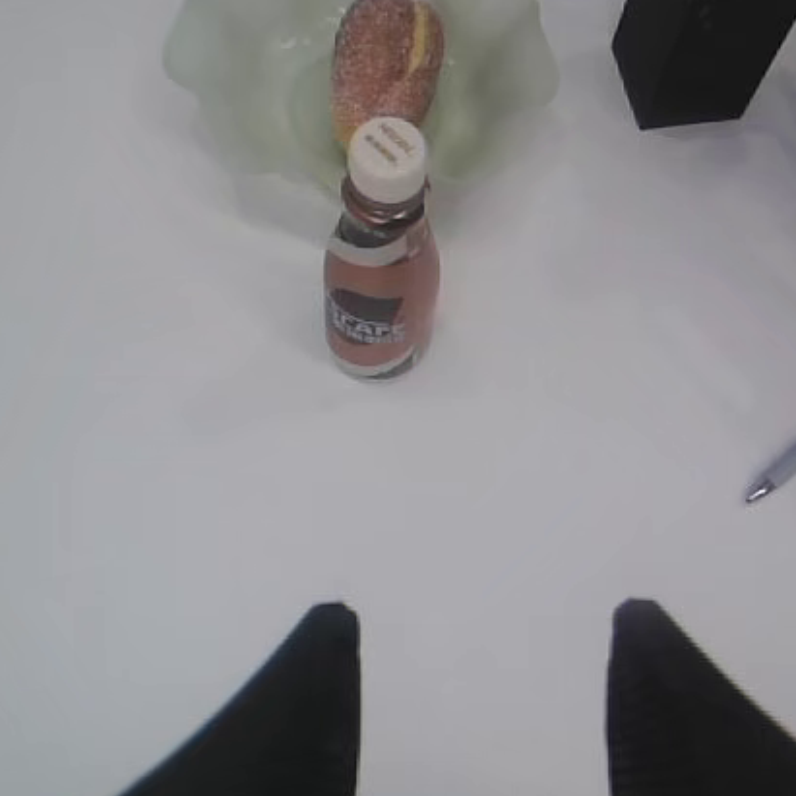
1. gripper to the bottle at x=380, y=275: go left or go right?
Left, judging by the image.
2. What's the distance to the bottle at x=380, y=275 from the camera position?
Estimated at 43.4 cm.
